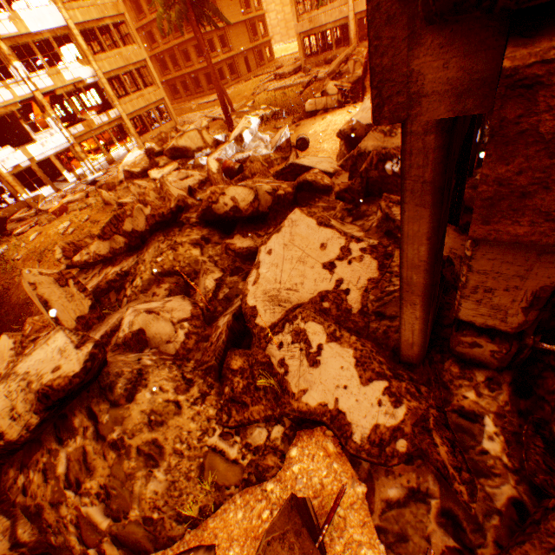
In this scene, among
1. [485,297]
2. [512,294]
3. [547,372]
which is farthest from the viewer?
[547,372]

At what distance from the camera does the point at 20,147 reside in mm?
21531

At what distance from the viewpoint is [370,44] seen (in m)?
1.11

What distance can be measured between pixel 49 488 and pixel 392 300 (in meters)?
3.70

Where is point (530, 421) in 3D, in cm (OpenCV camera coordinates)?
(186, 106, 204)

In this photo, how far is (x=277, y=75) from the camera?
2697cm

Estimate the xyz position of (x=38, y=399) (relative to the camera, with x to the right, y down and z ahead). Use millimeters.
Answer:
(-2124, 1083, 2467)

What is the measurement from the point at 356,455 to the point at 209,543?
4.76ft

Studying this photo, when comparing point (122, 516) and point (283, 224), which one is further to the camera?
point (283, 224)

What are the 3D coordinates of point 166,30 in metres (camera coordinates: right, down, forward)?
(-14.58, -32.28, 36.31)

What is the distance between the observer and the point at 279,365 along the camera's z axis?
3018 millimetres

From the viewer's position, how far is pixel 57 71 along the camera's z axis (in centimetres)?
1977

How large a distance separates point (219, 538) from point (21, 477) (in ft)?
6.50

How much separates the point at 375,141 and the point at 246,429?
568 centimetres

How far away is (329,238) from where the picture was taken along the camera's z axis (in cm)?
364

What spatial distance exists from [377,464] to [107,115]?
2918 cm

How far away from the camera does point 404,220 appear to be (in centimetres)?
156

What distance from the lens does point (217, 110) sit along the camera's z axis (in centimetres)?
2894

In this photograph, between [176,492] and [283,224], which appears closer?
[176,492]

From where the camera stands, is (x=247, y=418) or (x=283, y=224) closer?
(x=247, y=418)

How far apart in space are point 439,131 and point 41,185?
3255 cm

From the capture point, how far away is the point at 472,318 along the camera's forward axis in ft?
5.87

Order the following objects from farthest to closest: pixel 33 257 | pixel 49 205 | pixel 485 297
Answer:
pixel 49 205 > pixel 33 257 > pixel 485 297
